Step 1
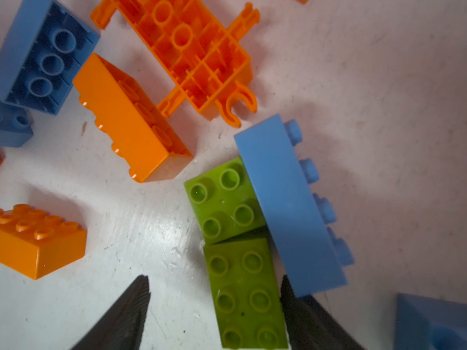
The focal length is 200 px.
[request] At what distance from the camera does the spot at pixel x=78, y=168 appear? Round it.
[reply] 13 cm.
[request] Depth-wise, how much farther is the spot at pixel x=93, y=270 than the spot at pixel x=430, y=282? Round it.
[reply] 3 cm.
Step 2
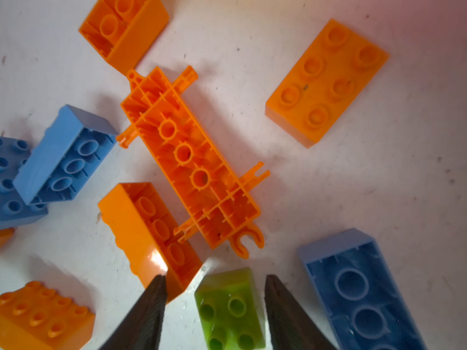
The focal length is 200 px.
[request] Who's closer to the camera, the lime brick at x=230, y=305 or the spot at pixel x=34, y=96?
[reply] The lime brick at x=230, y=305.
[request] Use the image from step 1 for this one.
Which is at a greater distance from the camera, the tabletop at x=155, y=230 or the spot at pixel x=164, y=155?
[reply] The tabletop at x=155, y=230.
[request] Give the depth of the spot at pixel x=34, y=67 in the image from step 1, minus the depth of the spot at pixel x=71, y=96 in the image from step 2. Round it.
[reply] -3 cm.
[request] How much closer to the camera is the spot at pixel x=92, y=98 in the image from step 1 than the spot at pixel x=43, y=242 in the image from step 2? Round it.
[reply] 5 cm.
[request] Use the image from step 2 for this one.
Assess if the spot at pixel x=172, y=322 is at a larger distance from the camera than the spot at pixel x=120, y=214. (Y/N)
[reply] Y.
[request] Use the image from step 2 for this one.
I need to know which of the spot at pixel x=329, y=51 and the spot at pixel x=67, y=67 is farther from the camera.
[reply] The spot at pixel x=67, y=67.
